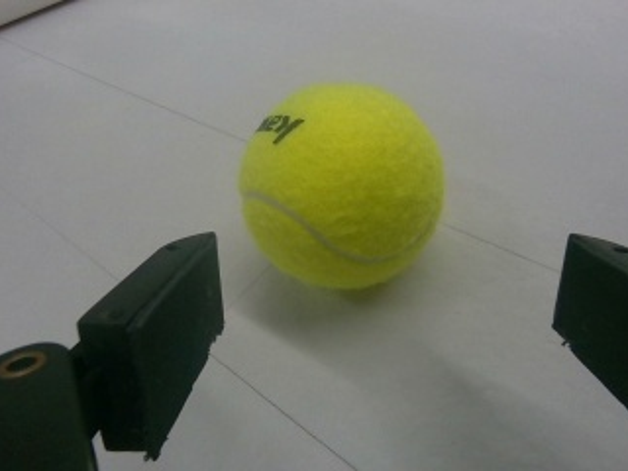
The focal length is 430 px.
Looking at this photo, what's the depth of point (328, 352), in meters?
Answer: 0.141 meters
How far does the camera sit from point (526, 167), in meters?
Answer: 0.182 meters
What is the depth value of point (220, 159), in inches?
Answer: 8.7 inches
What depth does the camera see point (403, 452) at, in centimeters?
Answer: 11.7 centimeters
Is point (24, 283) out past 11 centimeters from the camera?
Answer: yes
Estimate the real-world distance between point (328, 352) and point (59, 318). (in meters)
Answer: 0.105 meters
